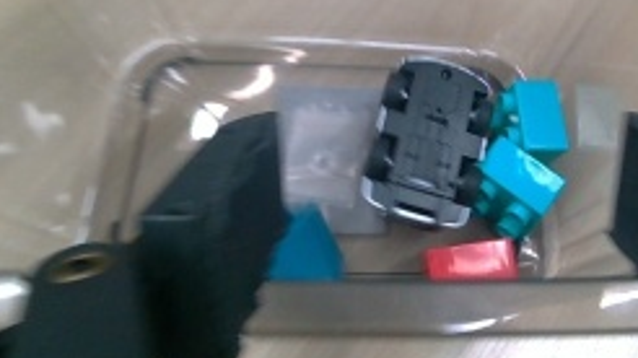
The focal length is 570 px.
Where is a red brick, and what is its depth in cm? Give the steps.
Location: (473, 263)
Endpoints: (424, 263), (514, 258)
Apparent size = sqrt((514 - 424)**2 + (263 - 258)**2) = 90 px
Physical size ~ 3.3 cm
Depth = focal length * physical size / apparent size = 570 * 3.3 / 90 = 20.9 cm
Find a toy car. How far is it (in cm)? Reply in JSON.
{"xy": [431, 141], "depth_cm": 21.5}
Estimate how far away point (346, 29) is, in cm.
28.6
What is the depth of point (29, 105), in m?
0.21
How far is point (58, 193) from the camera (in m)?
0.23
